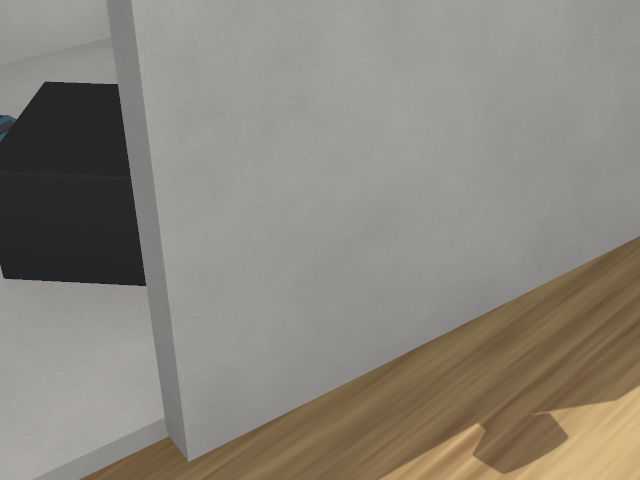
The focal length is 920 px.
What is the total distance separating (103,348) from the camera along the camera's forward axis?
30.5 centimetres

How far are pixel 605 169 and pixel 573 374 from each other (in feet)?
0.247

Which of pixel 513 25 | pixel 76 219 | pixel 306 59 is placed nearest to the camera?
pixel 306 59

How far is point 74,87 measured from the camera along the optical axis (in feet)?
1.179

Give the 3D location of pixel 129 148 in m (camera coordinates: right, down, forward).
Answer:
(-0.046, -0.022, 0.223)

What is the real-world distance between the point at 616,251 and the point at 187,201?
0.672 ft

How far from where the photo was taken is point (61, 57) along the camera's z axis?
49.2 cm

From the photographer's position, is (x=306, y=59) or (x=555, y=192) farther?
(x=555, y=192)

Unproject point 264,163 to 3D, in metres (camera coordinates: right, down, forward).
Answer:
(-0.014, -0.019, 0.234)

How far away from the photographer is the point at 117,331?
12.30 inches

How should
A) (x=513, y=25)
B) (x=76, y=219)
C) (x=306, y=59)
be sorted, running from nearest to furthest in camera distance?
(x=306, y=59), (x=513, y=25), (x=76, y=219)

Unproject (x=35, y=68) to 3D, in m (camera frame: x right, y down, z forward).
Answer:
(-0.149, -0.090, 0.481)

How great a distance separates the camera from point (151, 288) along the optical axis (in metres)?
0.246

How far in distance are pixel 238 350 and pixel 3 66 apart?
0.290 meters

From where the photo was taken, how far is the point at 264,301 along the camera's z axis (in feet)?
0.849

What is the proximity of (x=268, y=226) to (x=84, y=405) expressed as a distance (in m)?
0.089

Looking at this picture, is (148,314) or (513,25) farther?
(148,314)

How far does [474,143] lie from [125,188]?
4.57 inches

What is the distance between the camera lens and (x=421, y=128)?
0.262 meters

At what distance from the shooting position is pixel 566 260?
0.344 m

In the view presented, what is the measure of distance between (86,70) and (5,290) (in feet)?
0.601

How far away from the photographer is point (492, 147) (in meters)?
0.285

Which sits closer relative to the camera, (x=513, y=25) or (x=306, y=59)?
(x=306, y=59)
